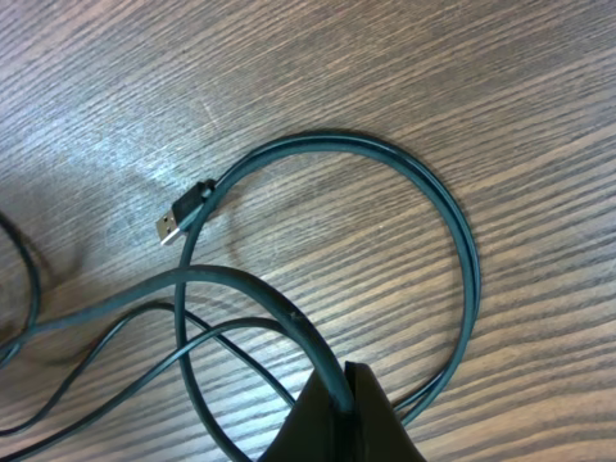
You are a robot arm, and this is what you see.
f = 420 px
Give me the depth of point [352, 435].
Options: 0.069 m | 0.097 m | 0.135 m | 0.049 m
0.069 m

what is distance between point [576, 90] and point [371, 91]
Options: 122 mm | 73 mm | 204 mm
73 mm

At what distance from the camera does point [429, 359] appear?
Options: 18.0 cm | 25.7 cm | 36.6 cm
18.0 cm

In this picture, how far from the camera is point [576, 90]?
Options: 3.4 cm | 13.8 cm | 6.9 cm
13.8 cm

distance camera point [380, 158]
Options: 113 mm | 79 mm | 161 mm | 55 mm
161 mm

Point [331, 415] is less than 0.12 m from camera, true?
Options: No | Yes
Yes

